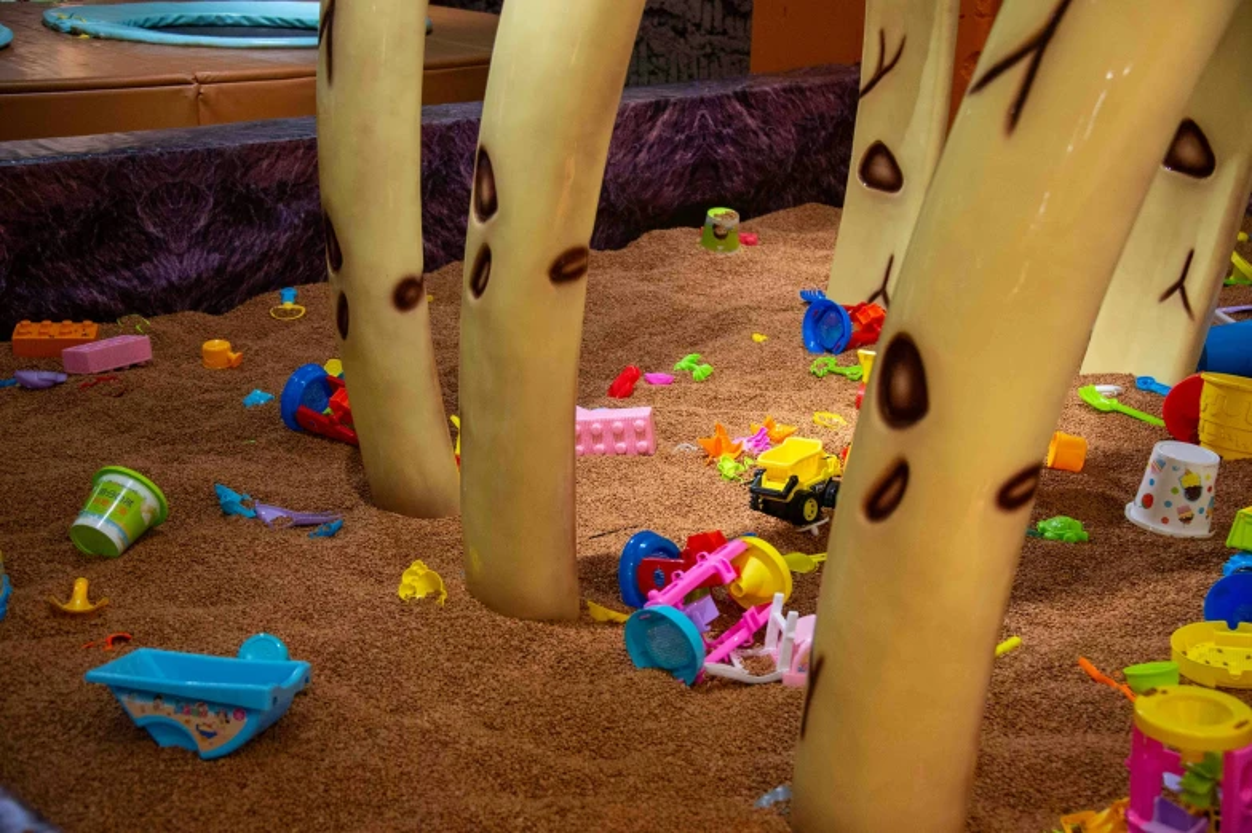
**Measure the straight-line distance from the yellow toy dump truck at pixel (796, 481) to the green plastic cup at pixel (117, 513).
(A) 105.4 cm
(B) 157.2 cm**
A

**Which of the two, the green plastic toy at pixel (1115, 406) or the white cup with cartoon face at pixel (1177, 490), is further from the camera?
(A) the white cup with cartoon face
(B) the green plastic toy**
B

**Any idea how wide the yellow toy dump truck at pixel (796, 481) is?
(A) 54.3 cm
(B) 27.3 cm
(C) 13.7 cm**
C

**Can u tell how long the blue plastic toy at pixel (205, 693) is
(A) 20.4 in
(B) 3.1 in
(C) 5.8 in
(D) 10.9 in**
D

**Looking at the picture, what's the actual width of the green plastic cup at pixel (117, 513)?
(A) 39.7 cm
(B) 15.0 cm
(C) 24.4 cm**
B

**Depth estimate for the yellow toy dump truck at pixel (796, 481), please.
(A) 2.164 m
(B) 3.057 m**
B

